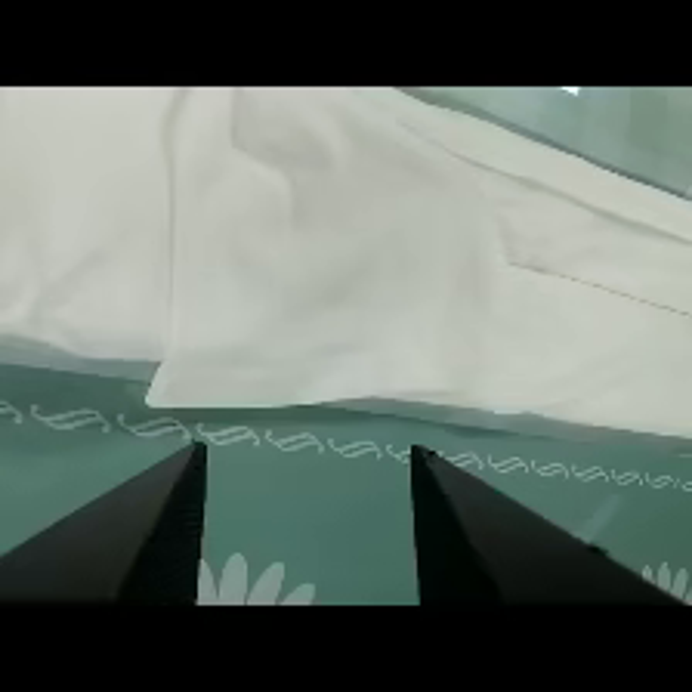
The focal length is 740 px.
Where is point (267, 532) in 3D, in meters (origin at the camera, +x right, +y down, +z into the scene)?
(-0.026, 0.081, 0.345)

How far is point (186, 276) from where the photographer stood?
12.87 inches

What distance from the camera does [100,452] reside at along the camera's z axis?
30.7cm

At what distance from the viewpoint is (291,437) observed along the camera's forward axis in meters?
0.352

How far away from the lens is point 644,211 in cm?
48.2

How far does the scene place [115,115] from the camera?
1.026 feet

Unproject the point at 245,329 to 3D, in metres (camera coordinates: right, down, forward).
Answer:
(-0.035, -0.013, 0.341)

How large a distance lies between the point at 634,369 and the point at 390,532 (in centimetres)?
20.8

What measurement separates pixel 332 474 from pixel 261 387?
0.188ft

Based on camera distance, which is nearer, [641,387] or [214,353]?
[214,353]

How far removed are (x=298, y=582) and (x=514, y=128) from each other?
0.914 feet

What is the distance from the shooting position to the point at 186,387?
32.6 cm

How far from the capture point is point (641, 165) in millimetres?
482

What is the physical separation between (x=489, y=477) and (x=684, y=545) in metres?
0.182

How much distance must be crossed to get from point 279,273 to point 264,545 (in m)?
0.127

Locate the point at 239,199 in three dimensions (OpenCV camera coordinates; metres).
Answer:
(-0.038, -0.073, 0.340)

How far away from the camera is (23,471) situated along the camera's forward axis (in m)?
0.292

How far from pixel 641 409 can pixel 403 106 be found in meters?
0.249

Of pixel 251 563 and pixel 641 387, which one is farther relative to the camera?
pixel 641 387

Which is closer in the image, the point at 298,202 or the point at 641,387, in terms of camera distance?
the point at 298,202

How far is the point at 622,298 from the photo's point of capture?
0.471 metres
